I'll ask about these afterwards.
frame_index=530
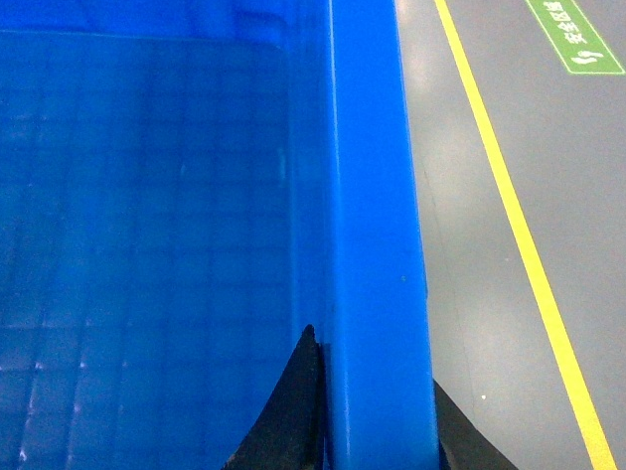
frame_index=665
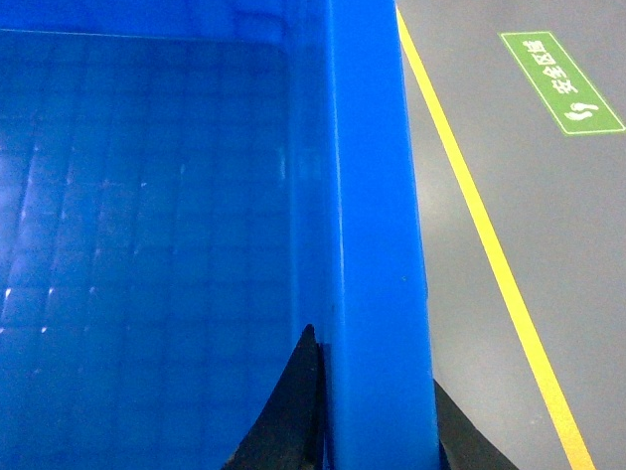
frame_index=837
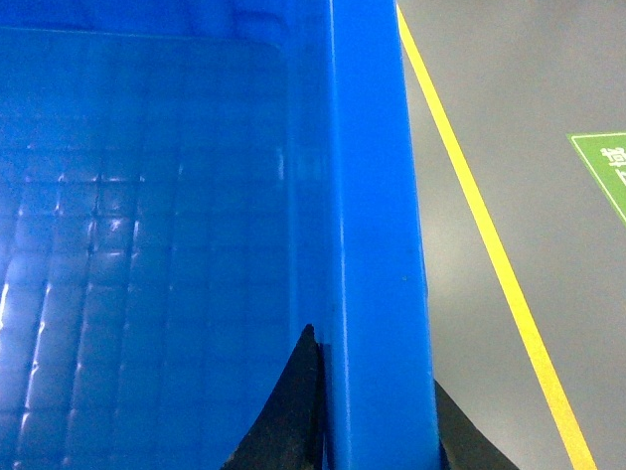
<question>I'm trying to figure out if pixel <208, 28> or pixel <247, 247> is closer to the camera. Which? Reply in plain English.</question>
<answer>Pixel <247, 247> is closer.</answer>
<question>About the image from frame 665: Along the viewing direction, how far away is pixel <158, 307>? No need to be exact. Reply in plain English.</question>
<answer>Depth: 0.21 m.</answer>
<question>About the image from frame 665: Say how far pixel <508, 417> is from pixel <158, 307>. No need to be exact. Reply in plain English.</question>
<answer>I get 1.15 m.</answer>
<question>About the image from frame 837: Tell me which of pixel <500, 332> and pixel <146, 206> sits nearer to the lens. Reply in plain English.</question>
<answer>Going with pixel <146, 206>.</answer>
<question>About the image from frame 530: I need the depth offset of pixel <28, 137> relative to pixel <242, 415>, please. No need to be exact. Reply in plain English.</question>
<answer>By about 0.04 m.</answer>
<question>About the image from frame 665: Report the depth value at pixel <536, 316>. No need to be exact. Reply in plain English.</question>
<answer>Pixel <536, 316> sits about 1.19 m away.</answer>
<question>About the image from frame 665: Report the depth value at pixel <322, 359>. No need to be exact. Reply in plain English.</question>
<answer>Pixel <322, 359> sits about 0.08 m away.</answer>
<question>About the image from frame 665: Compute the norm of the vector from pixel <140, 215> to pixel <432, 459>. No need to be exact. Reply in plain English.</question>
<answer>About 0.21 m.</answer>
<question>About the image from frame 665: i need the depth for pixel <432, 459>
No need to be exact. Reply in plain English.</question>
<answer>Approximately 0.06 m.</answer>
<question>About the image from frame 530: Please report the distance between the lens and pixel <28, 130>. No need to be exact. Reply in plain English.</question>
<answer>The camera is 0.24 m from pixel <28, 130>.</answer>
